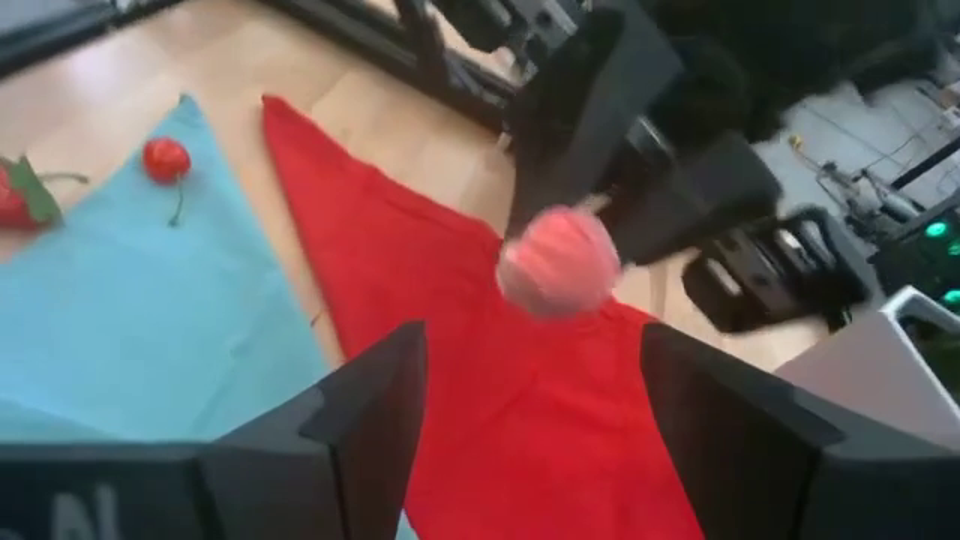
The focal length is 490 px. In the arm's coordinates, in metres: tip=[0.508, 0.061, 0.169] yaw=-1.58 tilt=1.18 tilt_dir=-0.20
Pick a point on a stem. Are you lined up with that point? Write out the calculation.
Stem: at (174, 219)
Where the gripper would land, going straight down: below the picture
Error right in the picture ≈ -0.130 m
Error up in the picture ≈ 0.149 m
Picture right, in the arm's axes = (cos(yaw), sin(yaw)) = (cos(-1.58), sin(-1.58)) = (-0.009, -1.000)
Picture up, in the arm's axes = (-sin(yaw), cos(yaw)) = (1.000, -0.009)
Move = error right × picture right + error up × picture up = -0.130 × (-0.009, -1.000) + 0.149 × (1.000, -0.009) = (0.150, 0.129) m
Target = tip + move = (0.508, 0.061) + (0.150, 0.129) = (0.658, 0.190) m
Length of the move = √(0.150² + 0.129²) = 0.198 m
Lined up (within 0.02 m)? 0.198 ≥ 0.02, so no
